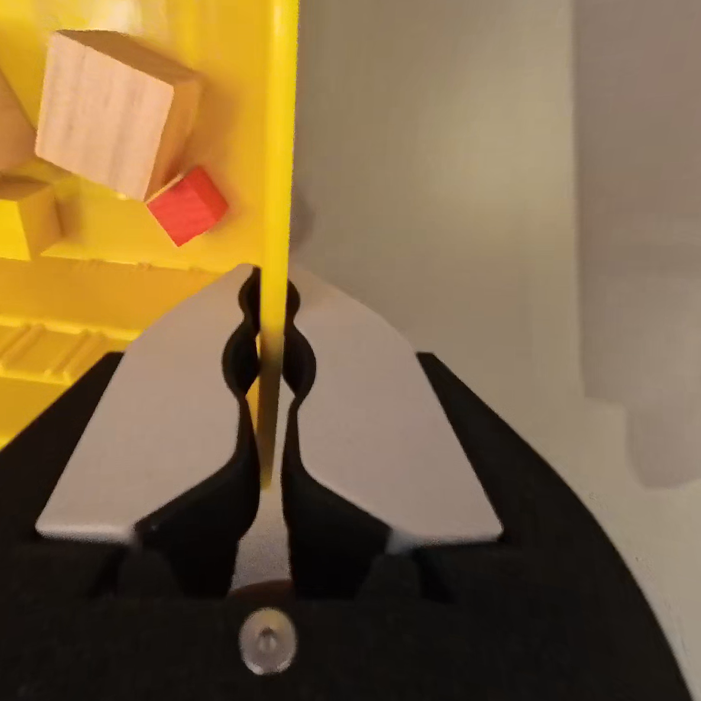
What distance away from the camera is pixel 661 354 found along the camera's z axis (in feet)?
0.829

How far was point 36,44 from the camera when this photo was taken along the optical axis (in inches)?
5.68

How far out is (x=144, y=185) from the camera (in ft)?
0.460

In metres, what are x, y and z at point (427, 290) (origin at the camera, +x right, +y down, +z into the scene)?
(0.032, -0.030, 0.228)

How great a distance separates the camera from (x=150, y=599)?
0.172 feet

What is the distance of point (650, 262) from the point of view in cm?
22.7

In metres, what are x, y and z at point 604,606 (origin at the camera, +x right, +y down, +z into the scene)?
(0.028, 0.029, 0.065)

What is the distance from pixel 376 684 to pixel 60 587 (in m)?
0.037

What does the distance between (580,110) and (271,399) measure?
165 millimetres

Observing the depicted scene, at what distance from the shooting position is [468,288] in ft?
0.749

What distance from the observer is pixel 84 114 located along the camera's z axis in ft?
0.418

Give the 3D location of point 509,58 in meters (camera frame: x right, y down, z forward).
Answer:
(0.056, -0.109, 0.179)

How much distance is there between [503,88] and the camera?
0.605 ft

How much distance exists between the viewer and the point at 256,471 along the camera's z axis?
0.085 metres

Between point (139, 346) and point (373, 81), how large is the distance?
145 millimetres
